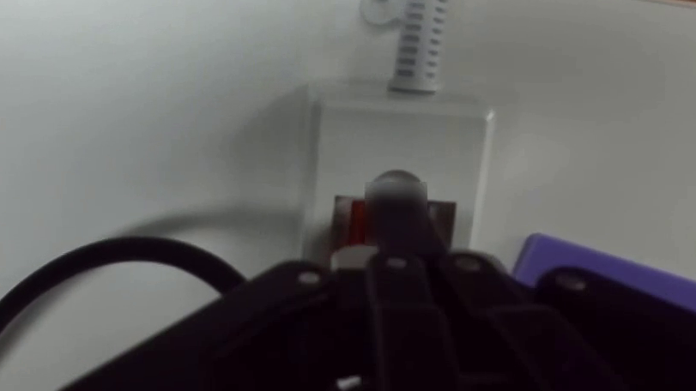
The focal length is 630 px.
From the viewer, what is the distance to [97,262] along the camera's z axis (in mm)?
207

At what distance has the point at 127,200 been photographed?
0.206 metres

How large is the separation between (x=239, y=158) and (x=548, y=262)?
0.113 metres

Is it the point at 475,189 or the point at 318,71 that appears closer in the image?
the point at 475,189

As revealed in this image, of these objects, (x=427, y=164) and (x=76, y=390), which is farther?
(x=427, y=164)

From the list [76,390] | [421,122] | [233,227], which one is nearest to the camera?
[76,390]

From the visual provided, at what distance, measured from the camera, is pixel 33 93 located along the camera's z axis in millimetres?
191

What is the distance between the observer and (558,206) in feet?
0.729

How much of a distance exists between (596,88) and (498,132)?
33 mm

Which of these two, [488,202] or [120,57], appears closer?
[120,57]

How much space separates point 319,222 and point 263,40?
6.1cm

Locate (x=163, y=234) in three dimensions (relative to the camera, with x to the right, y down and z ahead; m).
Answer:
(-0.063, 0.013, 0.211)

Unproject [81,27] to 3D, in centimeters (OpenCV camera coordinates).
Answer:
(-8.3, -5.2, 18.6)

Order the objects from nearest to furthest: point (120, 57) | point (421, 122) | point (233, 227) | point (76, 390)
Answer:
point (76, 390) < point (421, 122) < point (120, 57) < point (233, 227)

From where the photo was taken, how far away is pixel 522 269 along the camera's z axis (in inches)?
8.99

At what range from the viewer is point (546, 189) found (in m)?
0.220

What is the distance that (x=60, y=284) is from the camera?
0.215 m

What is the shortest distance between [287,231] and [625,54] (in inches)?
4.81

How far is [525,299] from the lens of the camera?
0.387 feet

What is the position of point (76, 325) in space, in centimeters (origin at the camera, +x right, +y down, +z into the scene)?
(-9.8, 4.7, 22.1)

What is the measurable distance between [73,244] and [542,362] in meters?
0.167

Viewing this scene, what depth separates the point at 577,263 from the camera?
22.9 centimetres
